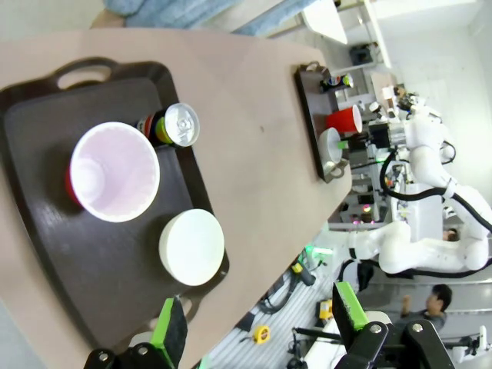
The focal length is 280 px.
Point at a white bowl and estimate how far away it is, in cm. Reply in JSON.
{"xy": [192, 238], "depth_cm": 39.4}
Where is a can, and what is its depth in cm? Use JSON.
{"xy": [173, 126], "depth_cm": 32.0}
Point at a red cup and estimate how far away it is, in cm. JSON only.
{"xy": [346, 121], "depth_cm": 88.5}
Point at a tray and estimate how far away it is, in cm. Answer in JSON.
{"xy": [110, 278], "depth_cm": 33.7}
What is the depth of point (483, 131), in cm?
308.3
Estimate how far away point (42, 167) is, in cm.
27.5
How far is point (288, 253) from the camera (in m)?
0.708
